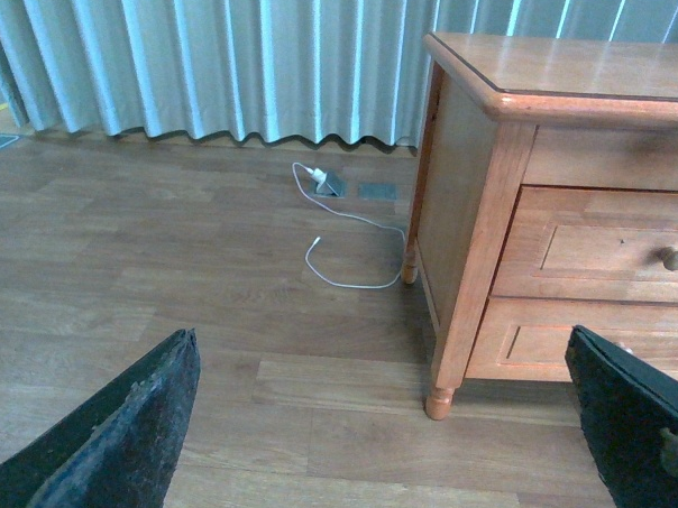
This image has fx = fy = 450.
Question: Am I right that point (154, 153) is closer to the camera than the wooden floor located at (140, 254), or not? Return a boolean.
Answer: False

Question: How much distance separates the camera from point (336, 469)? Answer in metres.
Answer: Approx. 0.641 m.

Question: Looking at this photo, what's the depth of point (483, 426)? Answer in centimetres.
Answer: Approx. 70.7 cm.

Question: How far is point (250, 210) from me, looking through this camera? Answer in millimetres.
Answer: Approx. 1274 mm.

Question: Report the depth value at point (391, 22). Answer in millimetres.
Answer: Approx. 1468 mm.

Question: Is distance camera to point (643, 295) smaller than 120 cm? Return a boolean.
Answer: True

